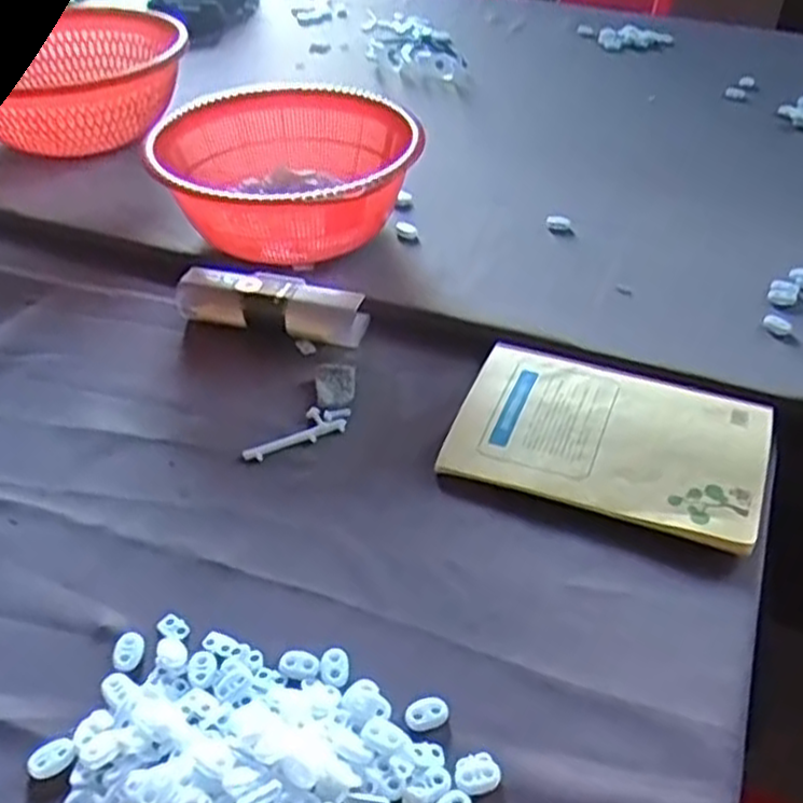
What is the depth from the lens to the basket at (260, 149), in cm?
71.9
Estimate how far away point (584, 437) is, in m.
0.543
